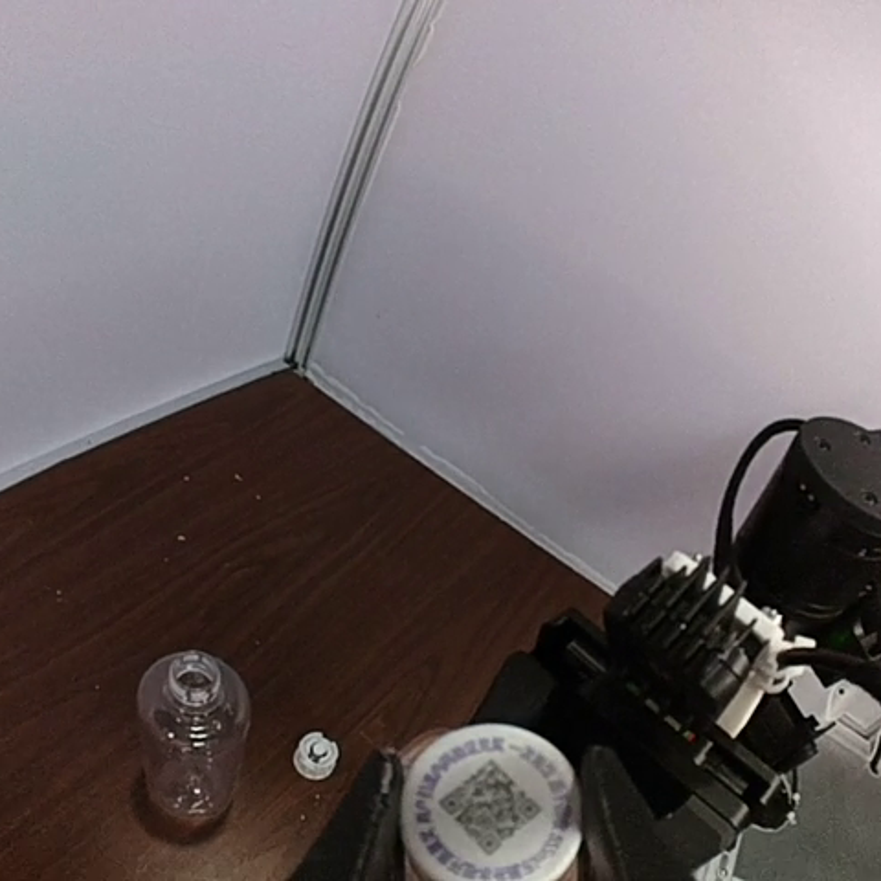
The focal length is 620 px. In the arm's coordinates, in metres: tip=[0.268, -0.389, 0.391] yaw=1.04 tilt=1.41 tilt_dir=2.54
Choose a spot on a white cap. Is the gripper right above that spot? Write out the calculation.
White cap: at (490, 793)
Going straight down, the gripper lands at: (491, 779)
Offset right in the image ≈ -0.004 m
Offset up in the image ≈ -0.008 m
Image right, in the arm's axes = (cos(yaw), sin(yaw)) = (cos(1.04), sin(1.04)) = (0.506, 0.862)
Image up, in the arm's axes = (-sin(yaw), cos(yaw)) = (-0.862, 0.506)
Move = offset right × image right + offset up × image up = -0.004 × (0.506, 0.862) + (-0.008) × (-0.862, 0.506) = (0.005, -0.007) m
Target = tip + move = (0.268, -0.389) + (0.005, -0.007) = (0.273, -0.396) m
Length of the move = √(0.005² + (-0.007)²) = 0.009 m
Lined up (within 0.02 m)? 0.009 < 0.02, so yes
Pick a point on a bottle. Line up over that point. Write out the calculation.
Bottle: at (193, 698)
Going straight down, the gripper lands at: (491, 779)
Offset right in the image ≈ -0.084 m
Offset up in the image ≈ 0.118 m
Image right, in the arm's axes = (cos(yaw), sin(yaw)) = (cos(1.04), sin(1.04)) = (0.506, 0.862)
Image up, in the arm's axes = (-sin(yaw), cos(yaw)) = (-0.862, 0.506)
Move = offset right × image right + offset up × image up = -0.084 × (0.506, 0.862) + 0.118 × (-0.862, 0.506) = (-0.144, -0.013) m
Target = tip + move = (0.268, -0.389) + (-0.144, -0.013) = (0.124, -0.402) m
Length of the move = √((-0.144)² + (-0.013)²) = 0.145 m
Lined up before the move (within 0.02 m)? 0.145 ≥ 0.02, so no
